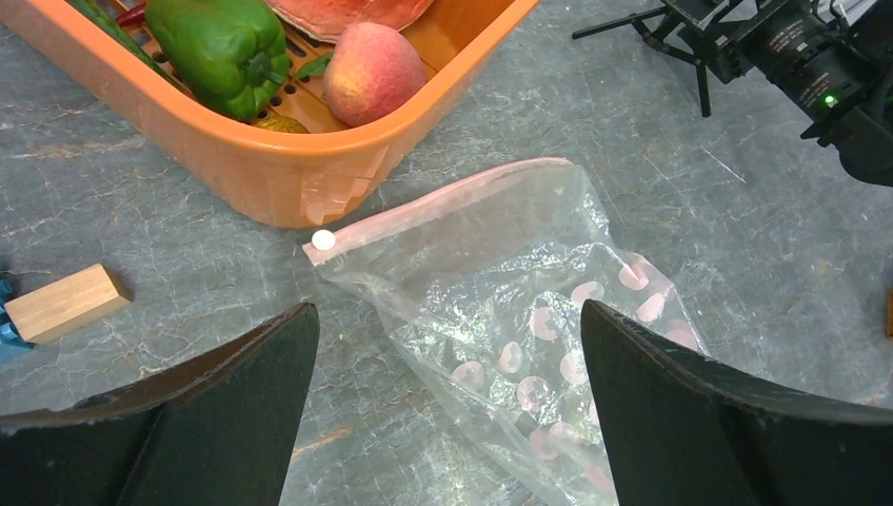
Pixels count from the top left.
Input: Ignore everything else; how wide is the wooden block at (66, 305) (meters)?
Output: 0.029 meters
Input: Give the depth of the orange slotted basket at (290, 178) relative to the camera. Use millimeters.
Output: 218 millimeters
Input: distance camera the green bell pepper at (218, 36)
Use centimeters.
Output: 27.6 centimeters
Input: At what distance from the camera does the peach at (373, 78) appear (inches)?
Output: 11.8 inches
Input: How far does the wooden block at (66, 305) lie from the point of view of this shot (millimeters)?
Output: 262 millimeters
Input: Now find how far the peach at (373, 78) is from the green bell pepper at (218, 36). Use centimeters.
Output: 9.5 centimeters
